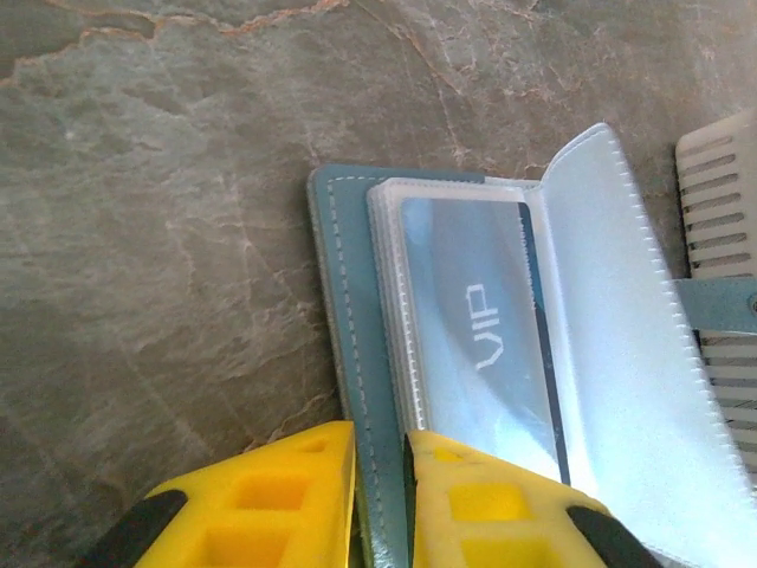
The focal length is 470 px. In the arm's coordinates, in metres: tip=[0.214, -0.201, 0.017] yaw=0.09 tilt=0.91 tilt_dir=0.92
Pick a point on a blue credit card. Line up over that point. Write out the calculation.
Blue credit card: pixel (479, 343)
Going straight down, the gripper lands at: (368, 455)
Offset right in the image ≈ 0.030 m
Offset up in the image ≈ 0.023 m
Image right, in the arm's axes = (cos(yaw), sin(yaw)) = (cos(0.09), sin(0.09)) = (0.996, 0.090)
Image up, in the arm's axes = (-sin(yaw), cos(yaw)) = (-0.090, 0.996)
Move = offset right × image right + offset up × image up = 0.030 × (0.996, 0.090) + 0.023 × (-0.090, 0.996) = (0.028, 0.026) m
Goal = tip + move = (0.214, -0.201) + (0.028, 0.026) = (0.242, -0.175) m
Length of the move = √(0.028² + 0.026²) = 0.038 m
Lined up to begin with (within 0.02 m)? 0.038 ≥ 0.02, so no
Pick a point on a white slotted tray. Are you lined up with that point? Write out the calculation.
White slotted tray: pixel (720, 178)
Going straight down, the gripper lands at: (368, 455)
Offset right in the image ≈ 0.201 m
Offset up in the image ≈ 0.105 m
Image right, in the arm's axes = (cos(yaw), sin(yaw)) = (cos(0.09), sin(0.09)) = (0.996, 0.090)
Image up, in the arm's axes = (-sin(yaw), cos(yaw)) = (-0.090, 0.996)
Move = offset right × image right + offset up × image up = 0.201 × (0.996, 0.090) + 0.105 × (-0.090, 0.996) = (0.191, 0.123) m
Goal = tip + move = (0.214, -0.201) + (0.191, 0.123) = (0.405, -0.078) m
Length of the move = √(0.191² + 0.123²) = 0.227 m
Lined up (within 0.02 m)? 0.227 ≥ 0.02, so no
